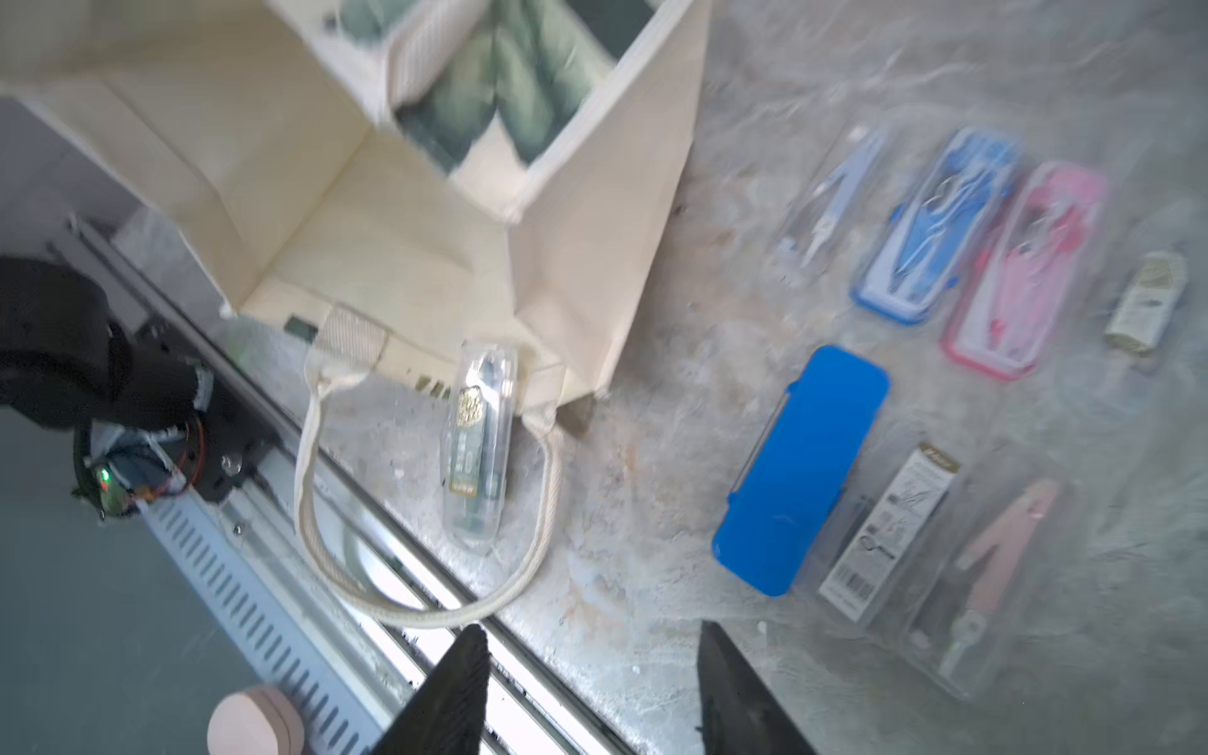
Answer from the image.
Query: How long is the pink case (cm)? Round it.
Result: 16
Query: what depth is the pink case at
[cm] Round it.
Result: 28
